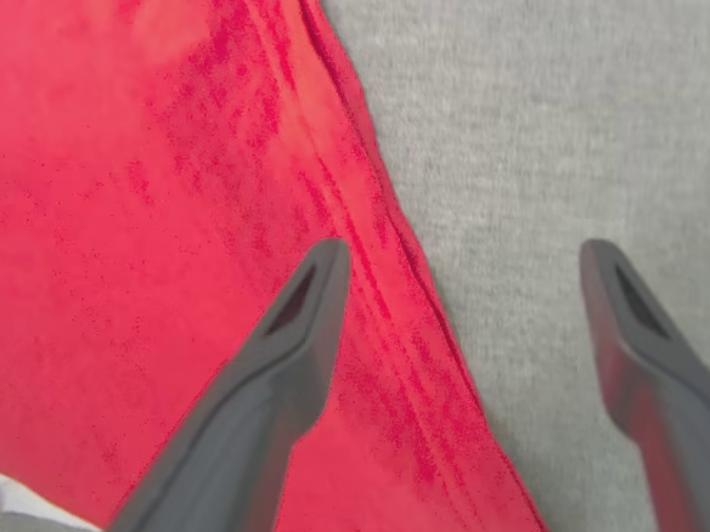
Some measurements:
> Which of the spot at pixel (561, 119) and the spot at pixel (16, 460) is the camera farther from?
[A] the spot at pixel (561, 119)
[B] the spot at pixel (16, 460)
[B] the spot at pixel (16, 460)
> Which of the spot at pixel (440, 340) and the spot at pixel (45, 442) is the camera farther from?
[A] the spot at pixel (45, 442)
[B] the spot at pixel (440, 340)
[A] the spot at pixel (45, 442)
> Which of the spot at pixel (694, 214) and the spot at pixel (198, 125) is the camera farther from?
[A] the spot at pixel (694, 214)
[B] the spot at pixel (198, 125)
[B] the spot at pixel (198, 125)
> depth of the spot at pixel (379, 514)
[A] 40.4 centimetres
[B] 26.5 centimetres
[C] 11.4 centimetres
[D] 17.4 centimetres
[D] 17.4 centimetres
